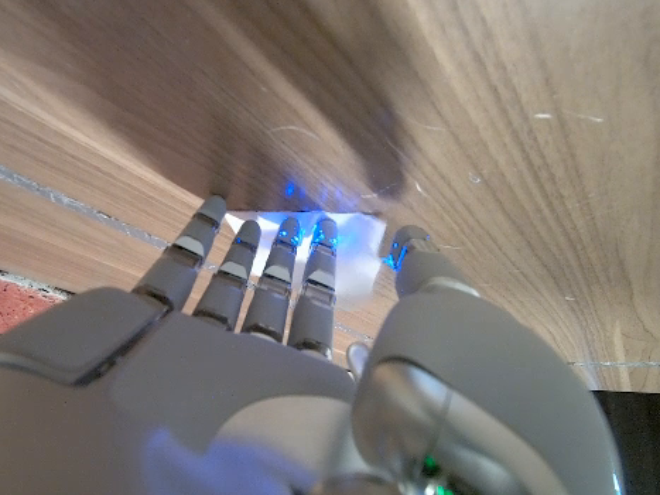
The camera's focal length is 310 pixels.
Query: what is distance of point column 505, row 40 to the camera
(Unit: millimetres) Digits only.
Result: 106
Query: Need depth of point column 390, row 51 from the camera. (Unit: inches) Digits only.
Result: 4.3
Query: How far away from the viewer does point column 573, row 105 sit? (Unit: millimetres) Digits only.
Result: 124
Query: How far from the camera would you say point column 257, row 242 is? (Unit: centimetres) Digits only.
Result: 17.3
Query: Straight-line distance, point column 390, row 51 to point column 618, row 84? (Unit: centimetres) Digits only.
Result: 7.4
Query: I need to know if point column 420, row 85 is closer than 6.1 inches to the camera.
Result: yes
